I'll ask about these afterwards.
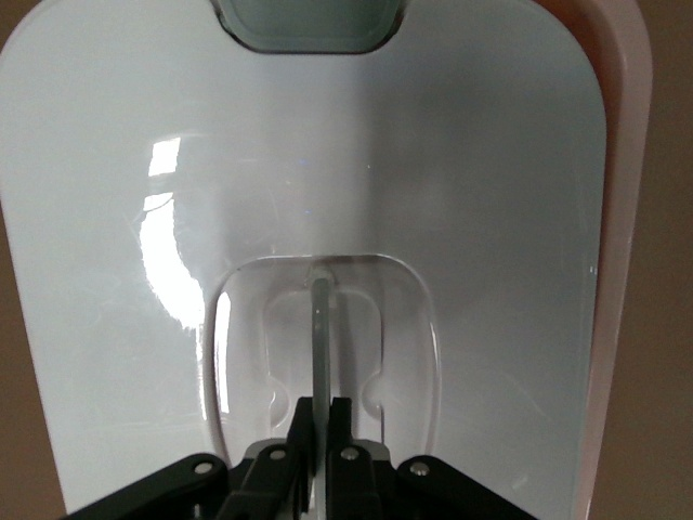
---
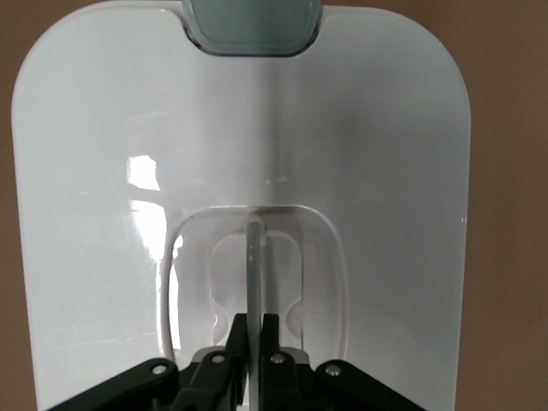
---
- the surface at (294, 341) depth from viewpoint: 19.2 cm
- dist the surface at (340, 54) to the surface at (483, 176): 21.4 cm
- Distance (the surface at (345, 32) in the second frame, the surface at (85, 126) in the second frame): 13.9 cm
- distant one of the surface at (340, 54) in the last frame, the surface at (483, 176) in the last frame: The surface at (483, 176) in the last frame
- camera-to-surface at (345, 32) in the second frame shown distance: 16.9 cm
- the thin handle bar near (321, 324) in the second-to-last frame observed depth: 17.3 cm
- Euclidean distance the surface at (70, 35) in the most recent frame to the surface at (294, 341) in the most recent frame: 19.6 cm
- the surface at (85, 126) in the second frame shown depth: 16.3 cm
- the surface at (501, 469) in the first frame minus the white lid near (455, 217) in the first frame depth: 3.2 cm
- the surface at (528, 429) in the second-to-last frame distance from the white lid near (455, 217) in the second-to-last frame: 12.5 cm
